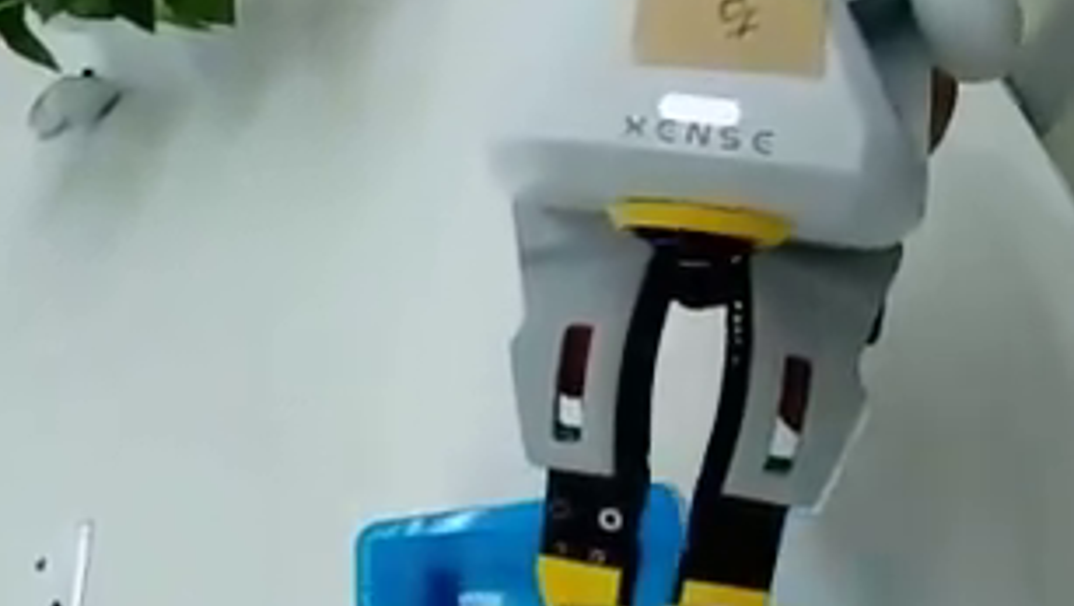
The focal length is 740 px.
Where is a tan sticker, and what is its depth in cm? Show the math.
Location: (704, 19)
Endpoints: (639, 12), (824, 27)
Size in pixels = √((824 − 639)² + (27 − 12)²) = 186 px
Actual size ≈ 2.5 cm
Distance = focal length × actual size ÷ size in pixels = 740 × 2.5 ÷ 186 = 9.9 cm
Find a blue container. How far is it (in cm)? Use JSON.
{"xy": [449, 579], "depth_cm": 28.5}
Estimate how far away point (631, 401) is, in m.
0.168
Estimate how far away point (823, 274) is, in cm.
15.4
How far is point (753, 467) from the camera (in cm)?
15.9
